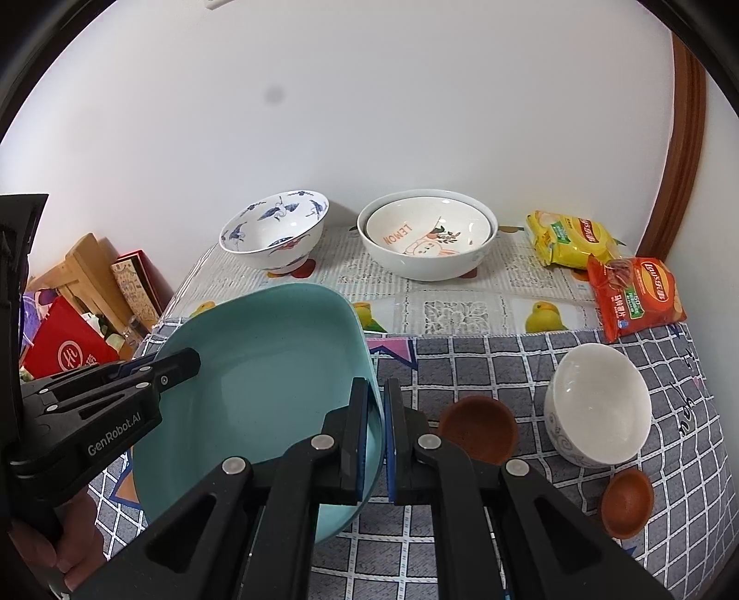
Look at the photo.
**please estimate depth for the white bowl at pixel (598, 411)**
about 21.4 centimeters

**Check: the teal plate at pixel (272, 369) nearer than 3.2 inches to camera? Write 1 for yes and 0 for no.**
0

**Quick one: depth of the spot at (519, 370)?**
about 27.7 centimeters

